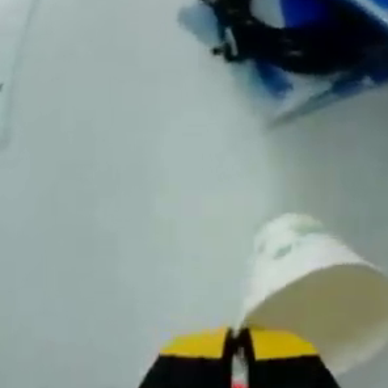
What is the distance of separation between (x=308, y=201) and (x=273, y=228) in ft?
0.10

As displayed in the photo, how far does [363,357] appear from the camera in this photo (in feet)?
0.31

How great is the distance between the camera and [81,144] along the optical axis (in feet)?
0.70

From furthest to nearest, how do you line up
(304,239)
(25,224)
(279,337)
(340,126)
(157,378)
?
(25,224) > (340,126) > (304,239) > (279,337) > (157,378)

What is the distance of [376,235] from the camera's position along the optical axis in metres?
0.16

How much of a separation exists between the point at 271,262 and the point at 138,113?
0.14m

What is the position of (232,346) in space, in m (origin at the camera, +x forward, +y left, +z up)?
(0.091, -0.013, -0.056)

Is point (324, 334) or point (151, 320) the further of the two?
point (151, 320)

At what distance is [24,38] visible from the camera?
22.5 centimetres

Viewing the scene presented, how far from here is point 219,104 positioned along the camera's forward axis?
7.15 inches

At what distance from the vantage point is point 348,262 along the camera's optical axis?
0.304 ft

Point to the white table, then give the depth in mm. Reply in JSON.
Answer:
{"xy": [105, 230], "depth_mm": 213}

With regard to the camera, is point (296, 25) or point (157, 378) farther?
point (296, 25)

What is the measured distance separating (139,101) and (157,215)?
0.09m

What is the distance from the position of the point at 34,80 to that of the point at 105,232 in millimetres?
164

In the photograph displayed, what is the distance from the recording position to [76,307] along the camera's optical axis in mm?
232

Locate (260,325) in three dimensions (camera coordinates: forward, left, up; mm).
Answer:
(101, -25, -53)

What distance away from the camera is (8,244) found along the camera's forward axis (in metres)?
0.25
